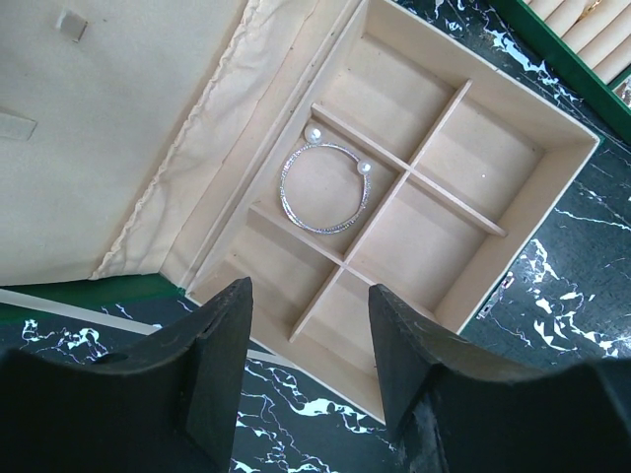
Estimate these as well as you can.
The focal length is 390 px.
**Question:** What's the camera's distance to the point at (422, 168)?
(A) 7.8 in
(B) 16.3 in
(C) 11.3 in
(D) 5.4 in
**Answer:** C

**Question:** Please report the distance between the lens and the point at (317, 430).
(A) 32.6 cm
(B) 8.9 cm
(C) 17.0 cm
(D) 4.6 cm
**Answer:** A

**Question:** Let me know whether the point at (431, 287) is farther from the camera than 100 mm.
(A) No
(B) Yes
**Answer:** B

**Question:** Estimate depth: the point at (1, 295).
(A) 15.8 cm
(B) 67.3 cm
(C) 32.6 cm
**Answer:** A

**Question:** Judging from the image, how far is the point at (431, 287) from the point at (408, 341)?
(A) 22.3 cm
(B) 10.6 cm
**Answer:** A

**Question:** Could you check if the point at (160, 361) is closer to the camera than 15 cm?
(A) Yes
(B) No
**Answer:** A

